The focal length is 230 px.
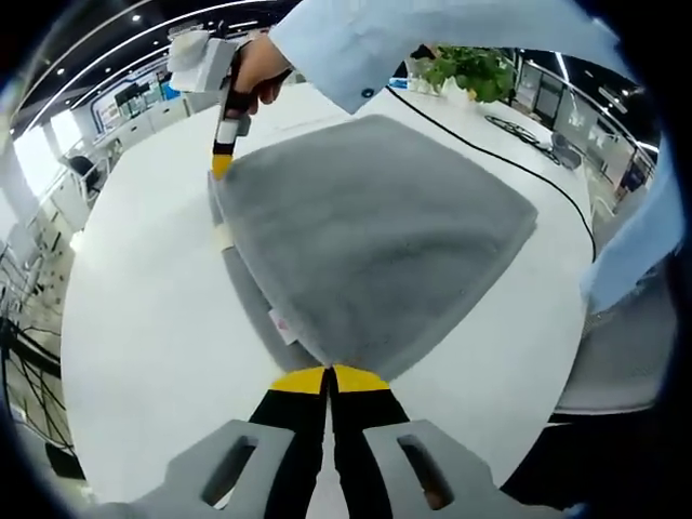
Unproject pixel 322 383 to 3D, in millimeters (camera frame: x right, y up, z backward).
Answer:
(-7, -50, -87)

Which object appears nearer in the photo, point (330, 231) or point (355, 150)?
point (330, 231)

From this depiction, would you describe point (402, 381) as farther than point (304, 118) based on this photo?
No

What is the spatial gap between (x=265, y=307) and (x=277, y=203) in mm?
118

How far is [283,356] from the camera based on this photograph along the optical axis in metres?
0.14

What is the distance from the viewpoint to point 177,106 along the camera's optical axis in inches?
57.61

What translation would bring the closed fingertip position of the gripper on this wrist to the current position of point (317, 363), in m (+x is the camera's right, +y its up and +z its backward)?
(-0.011, -0.014, -0.013)

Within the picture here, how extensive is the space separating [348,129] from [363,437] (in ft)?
1.39

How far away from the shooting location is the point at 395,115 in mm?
452

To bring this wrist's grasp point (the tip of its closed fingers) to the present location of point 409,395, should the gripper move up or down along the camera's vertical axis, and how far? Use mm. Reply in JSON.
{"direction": "down", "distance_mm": 34}

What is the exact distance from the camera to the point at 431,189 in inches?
9.78

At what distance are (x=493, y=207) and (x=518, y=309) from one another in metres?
0.14

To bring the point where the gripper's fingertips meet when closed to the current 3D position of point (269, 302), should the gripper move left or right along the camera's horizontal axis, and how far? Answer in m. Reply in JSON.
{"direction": "left", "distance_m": 0.048}

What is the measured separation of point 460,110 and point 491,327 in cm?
76.9

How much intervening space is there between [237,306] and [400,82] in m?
1.07

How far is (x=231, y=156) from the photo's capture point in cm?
23.6

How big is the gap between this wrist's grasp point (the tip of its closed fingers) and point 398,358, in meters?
0.05

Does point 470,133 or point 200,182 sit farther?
point 470,133

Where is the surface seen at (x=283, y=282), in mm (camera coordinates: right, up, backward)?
(-42, -15, -172)

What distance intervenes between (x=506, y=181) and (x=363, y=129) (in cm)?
26.8

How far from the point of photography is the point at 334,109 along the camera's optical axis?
46.9cm

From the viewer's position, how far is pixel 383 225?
0.21m

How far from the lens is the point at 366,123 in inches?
15.11

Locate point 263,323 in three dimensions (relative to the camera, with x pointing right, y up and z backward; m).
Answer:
(-0.053, -0.043, -0.153)

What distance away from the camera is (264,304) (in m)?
0.16

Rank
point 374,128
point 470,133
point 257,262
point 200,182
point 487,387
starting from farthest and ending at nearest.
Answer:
point 470,133 > point 374,128 > point 200,182 > point 257,262 > point 487,387

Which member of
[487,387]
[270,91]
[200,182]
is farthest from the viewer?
[200,182]
